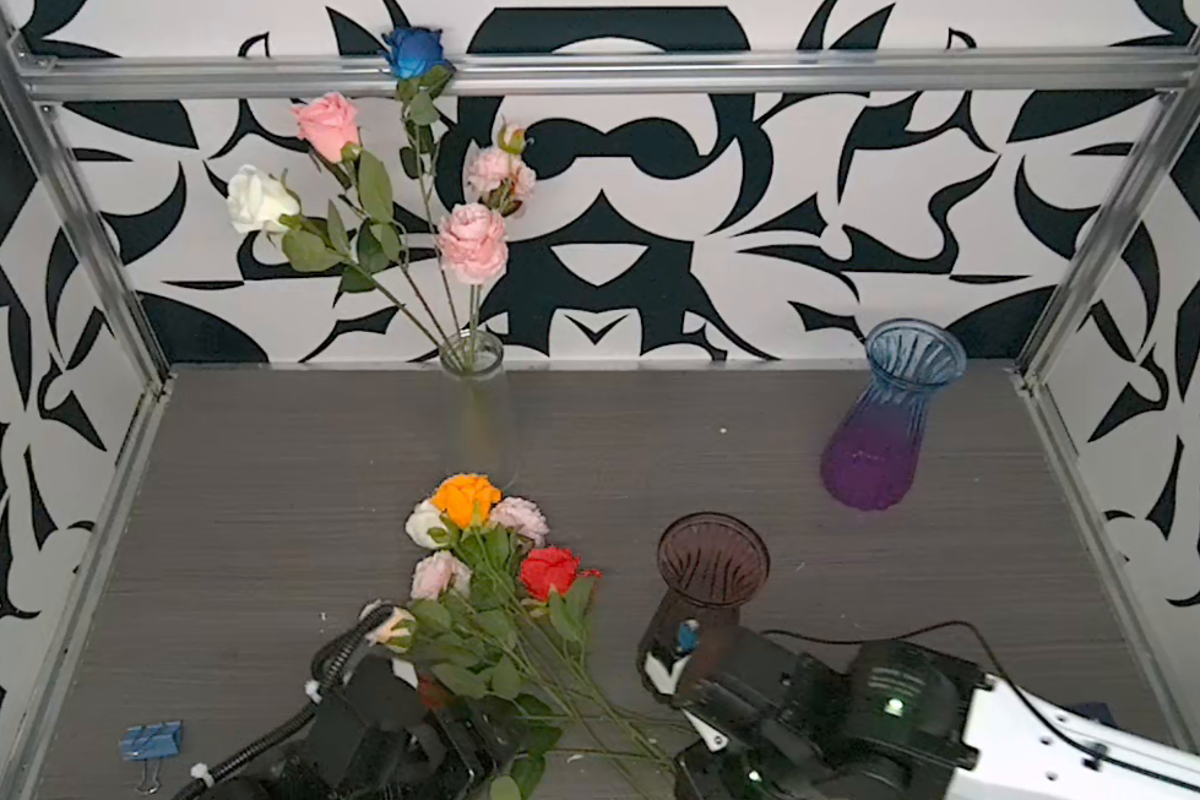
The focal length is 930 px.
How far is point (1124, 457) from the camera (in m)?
1.119
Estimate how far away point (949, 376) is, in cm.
95.1
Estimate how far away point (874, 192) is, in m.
1.098
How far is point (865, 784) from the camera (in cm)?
49.3
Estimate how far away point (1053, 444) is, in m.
1.223
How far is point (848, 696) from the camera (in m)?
0.517
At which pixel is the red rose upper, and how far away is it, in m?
(548, 572), 0.978 m
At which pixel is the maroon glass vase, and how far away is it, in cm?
(710, 564), 83.8 cm
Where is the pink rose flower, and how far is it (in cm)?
(332, 123), 84.2 cm
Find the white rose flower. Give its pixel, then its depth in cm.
(259, 200), 76.6 cm
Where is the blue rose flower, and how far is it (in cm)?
(418, 55), 88.4 cm
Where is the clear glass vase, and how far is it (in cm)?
(470, 353), 99.9 cm
